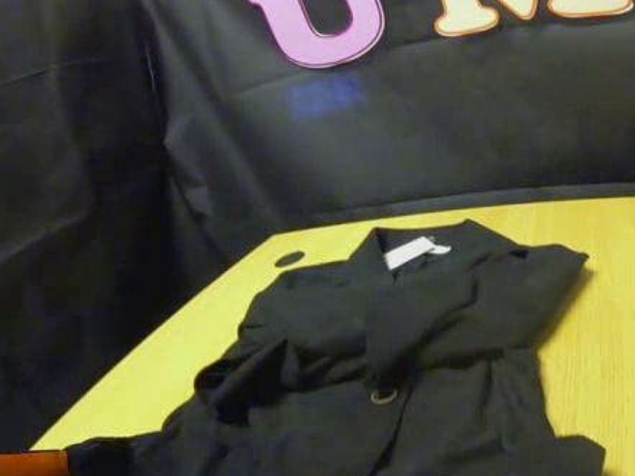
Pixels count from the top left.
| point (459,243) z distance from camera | 60.6 cm. |
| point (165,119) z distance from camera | 117.2 cm. |
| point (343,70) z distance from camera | 94.4 cm. |
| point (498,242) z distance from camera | 55.1 cm. |
